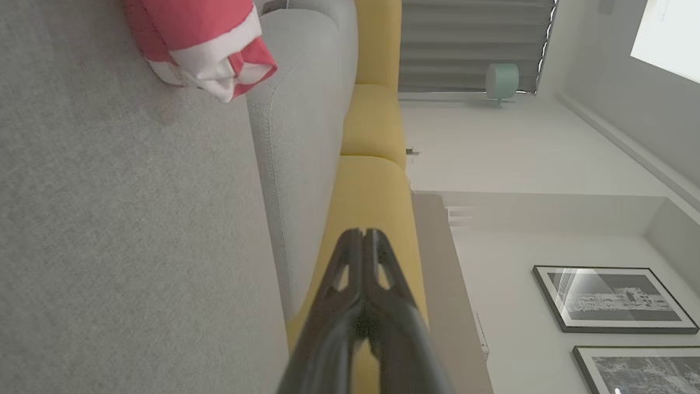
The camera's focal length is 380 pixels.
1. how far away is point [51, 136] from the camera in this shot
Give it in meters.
0.153 meters
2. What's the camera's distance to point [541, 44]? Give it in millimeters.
3582 millimeters
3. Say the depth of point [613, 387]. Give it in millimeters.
1466 millimeters
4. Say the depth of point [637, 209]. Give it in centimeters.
230.0 centimeters
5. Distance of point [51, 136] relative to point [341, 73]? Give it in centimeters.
143.6 centimeters
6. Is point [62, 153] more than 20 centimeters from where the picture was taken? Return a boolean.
false
